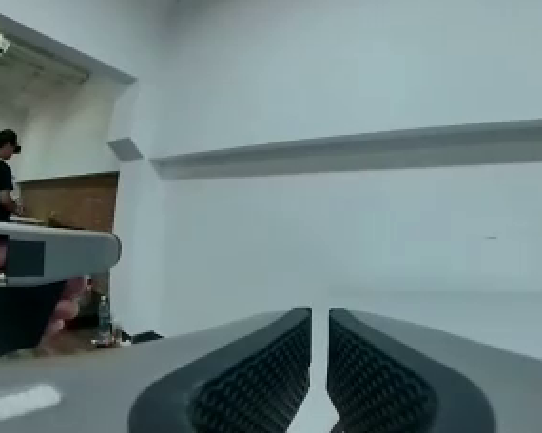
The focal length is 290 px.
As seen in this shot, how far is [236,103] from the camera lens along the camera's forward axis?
5.436ft

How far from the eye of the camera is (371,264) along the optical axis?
1.295 metres

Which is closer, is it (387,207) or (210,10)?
(387,207)

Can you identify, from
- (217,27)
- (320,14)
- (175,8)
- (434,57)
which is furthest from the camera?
(175,8)

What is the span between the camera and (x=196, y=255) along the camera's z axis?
1.967 meters

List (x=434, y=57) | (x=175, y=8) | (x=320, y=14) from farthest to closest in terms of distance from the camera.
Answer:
(x=175, y=8), (x=320, y=14), (x=434, y=57)

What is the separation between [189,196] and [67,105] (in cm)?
319.3

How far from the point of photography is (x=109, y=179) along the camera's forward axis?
2.788 meters

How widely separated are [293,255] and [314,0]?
58.21 inches

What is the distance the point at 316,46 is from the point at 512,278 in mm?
1488

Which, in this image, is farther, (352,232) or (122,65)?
(122,65)

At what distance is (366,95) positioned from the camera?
1.199m

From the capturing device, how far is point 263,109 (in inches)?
60.51

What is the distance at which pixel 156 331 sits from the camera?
2.193 metres

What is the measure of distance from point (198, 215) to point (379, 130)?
1317 millimetres

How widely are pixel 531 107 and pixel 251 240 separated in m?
1.550

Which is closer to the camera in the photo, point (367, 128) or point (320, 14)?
point (367, 128)

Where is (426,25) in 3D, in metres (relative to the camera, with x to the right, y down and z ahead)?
(0.706, -0.886, 1.020)

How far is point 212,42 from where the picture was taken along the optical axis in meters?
1.848

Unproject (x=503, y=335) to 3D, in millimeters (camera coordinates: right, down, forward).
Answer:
(931, 538, 935)

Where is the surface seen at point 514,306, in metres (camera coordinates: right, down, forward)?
(0.968, 0.413, 0.913)

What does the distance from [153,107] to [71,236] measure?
2295 mm

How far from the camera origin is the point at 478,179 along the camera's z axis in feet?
3.357
